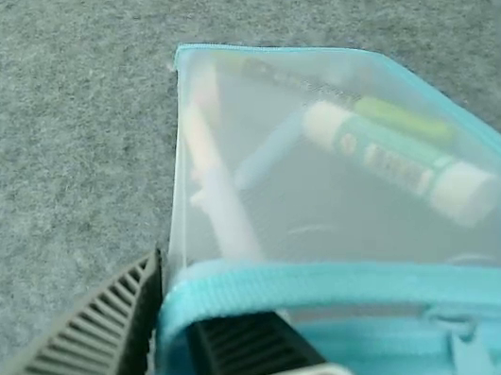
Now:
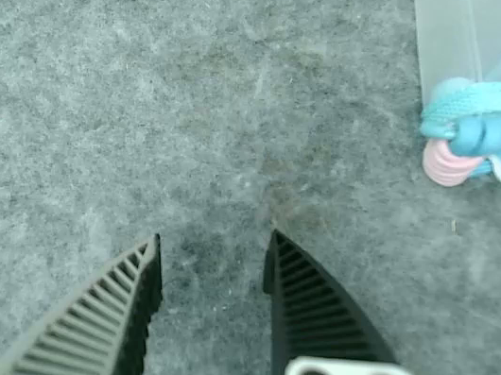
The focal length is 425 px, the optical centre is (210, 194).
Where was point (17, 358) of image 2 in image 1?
on the gripper
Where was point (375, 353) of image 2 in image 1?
on the gripper
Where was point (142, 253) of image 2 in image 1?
on the gripper
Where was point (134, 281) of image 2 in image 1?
on the gripper
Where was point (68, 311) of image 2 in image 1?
on the gripper
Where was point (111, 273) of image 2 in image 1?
on the gripper
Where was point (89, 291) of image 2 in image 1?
on the gripper
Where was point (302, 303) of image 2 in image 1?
on the gripper
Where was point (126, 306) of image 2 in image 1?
on the gripper
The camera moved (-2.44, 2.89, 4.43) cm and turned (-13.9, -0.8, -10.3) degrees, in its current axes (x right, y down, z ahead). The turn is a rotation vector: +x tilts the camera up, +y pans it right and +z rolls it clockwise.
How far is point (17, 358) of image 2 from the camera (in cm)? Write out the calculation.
Same point in image 1: it moves with the camera, so can't triangulate
Estimated depth ~ 8.4 cm
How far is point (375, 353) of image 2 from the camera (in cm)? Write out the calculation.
Same point in image 1: it moves with the camera, so can't triangulate
Estimated depth ~ 8.5 cm
